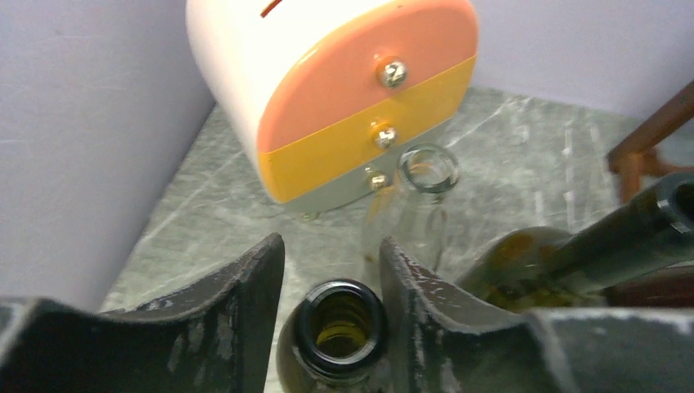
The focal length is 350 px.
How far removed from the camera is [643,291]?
8.75 inches

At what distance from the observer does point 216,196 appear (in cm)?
44.8

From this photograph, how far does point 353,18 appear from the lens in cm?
22.5

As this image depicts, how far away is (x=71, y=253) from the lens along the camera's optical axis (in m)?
0.345

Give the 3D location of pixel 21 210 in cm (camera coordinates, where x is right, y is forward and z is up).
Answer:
(-27.0, 29.0, -1.0)

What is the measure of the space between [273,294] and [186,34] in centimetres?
43.3

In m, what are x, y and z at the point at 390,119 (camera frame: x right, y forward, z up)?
(0.040, 0.319, 0.072)

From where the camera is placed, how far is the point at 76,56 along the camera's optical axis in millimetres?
308

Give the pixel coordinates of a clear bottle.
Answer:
(426,197)

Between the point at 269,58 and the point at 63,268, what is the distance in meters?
0.294

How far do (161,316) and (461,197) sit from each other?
429 mm

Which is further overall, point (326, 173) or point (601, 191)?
point (601, 191)

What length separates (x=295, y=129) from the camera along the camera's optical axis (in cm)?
26.5

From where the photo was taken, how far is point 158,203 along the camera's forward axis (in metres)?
0.450

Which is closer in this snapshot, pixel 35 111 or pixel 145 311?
pixel 145 311

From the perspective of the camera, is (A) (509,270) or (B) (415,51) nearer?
(A) (509,270)

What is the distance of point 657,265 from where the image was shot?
0.444 ft

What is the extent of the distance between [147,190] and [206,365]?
0.426 m
